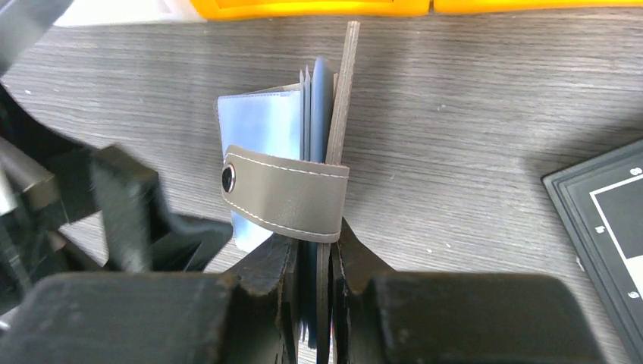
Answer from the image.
Depth check: which is nearer the camera, the spot at column 247, row 77 or the spot at column 59, row 123? Answer in a sentence.
=> The spot at column 247, row 77 is closer.
Camera-to-spot at column 6, row 194 range? Tell me briefly.
=> Looks like 9.2 centimeters.
Need depth of the spot at column 505, row 121 from the camera. Answer in a sentence.
=> The camera is 17.0 centimeters from the spot at column 505, row 121.
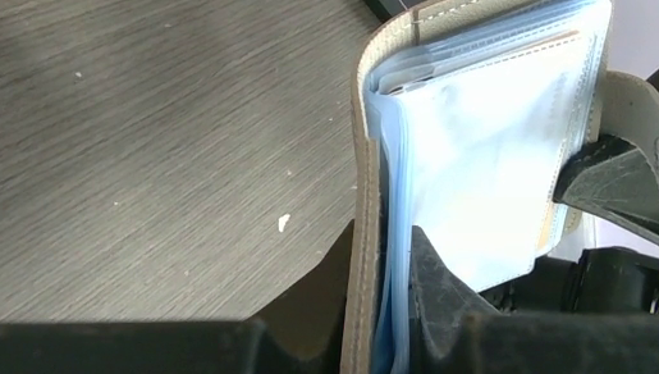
Depth check: which is nearer the camera, the spot at column 439, row 261 or the spot at column 218, row 145? Answer in a sentence.
=> The spot at column 439, row 261 is closer.
Camera-to-spot at column 631, row 291 range? Tell me briefly.
=> Looks like 45.7 centimeters.
Need depth of the spot at column 554, row 185 from the camera. Answer in a sentence.
=> The camera is 16.4 centimeters from the spot at column 554, row 185.
